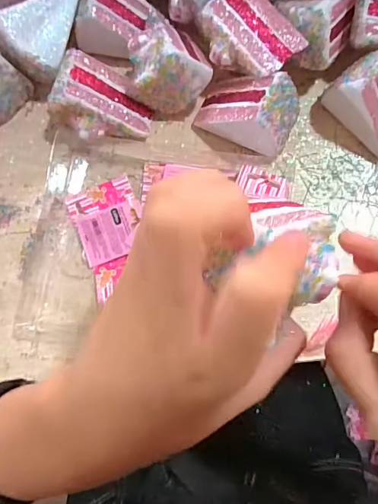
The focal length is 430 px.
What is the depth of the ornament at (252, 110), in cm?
37.3
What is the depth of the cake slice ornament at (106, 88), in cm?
37.4
